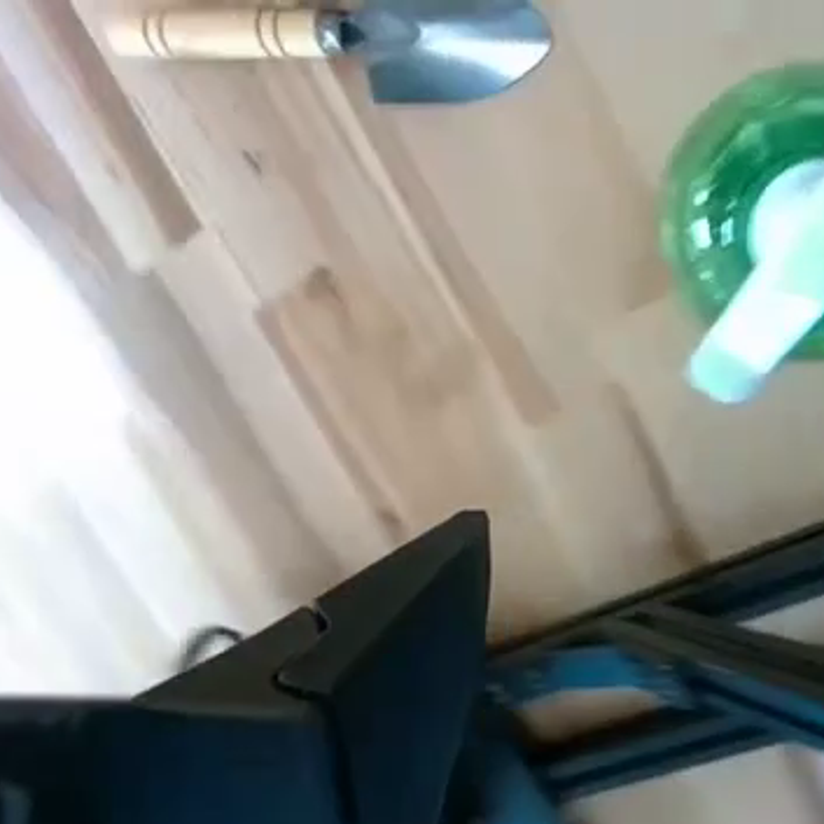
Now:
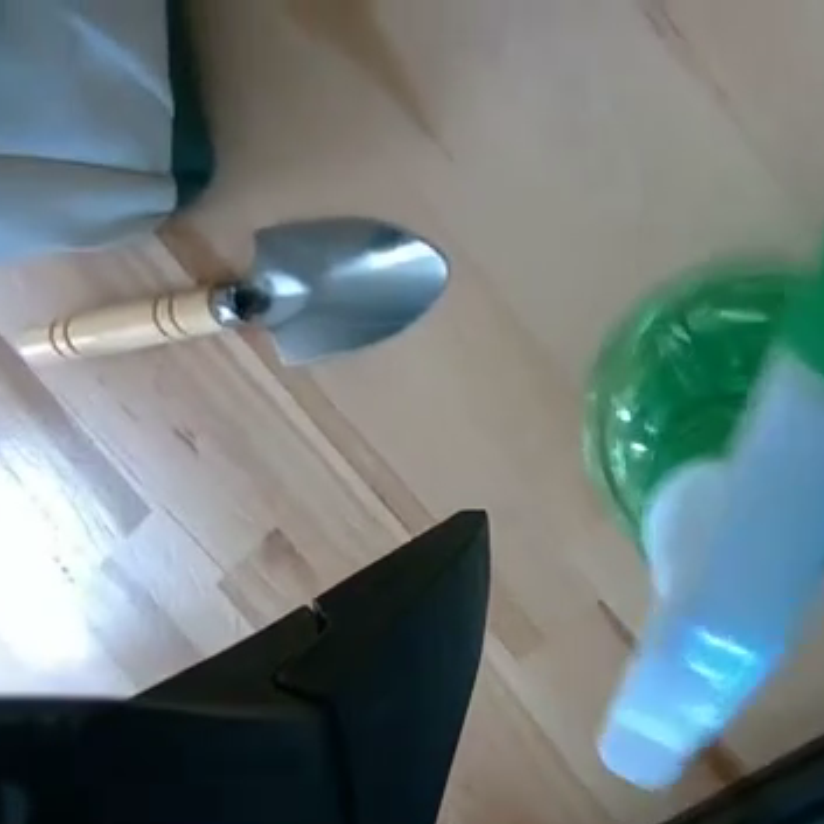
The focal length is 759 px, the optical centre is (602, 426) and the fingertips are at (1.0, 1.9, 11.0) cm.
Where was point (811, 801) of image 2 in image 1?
[763, 582]
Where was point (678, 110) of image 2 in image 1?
out of view
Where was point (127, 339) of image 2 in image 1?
[222, 45]
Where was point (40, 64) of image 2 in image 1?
out of view
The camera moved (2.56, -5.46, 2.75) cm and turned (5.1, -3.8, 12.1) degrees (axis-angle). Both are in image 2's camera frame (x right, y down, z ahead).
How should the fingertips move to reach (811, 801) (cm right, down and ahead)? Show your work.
Same point in image 1: (763, 582)
Lens distortion: small
Without the rotation = (763, 582) rotated by (-5.1, 3.8, -12.1) degrees = (858, 612)
Parallax in y = 612 − 801 = -189 px
Pixels from centre = 612 − 426 = 186 px
Depth = (focal length × move down − pixels from centre × move ahead) / parallax = (759 × (-5.46) − 186 × 2.75) / (-189) = (-4144.14 − 511.5) / (-189) = -4655.64 / (-189) = 24.6 cm
Right of the camera = (x − centre x) × depth / focal length = (811 − 602) × 24.6 / 759 = 6.8 cm
Down from the camera = (y − centre y) × depth / focal length = (801 − 426) × 24.6 / 759 = 12.2 cm
From the fingertips = (right, down, depth) − fingertips = (6.8, 12.2, 24.6) − (1.0, 1.9, 11.0) = (5.8, 10.3, 13.6) cm
Between the fingers? no
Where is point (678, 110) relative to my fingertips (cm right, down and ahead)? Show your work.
Same point in image 1: out of view, so can't triangulate
Depth ≈ 22.1 cm
Right of the camera = (x − centre x) × depth / focal length = (678 − 602) × 22.1 / 759 = 2.2 cm
Down from the camera = (y − centre y) × depth / focal length = (110 − 426) × 22.1 / 759 = -9.2 cm
From the fingertips = (right, down, depth) − fingertips = (2.2, -9.2, 22.1) − (1.0, 1.9, 11.0) = (1.2, -11.1, 11.1) cm
Between the fingers? no
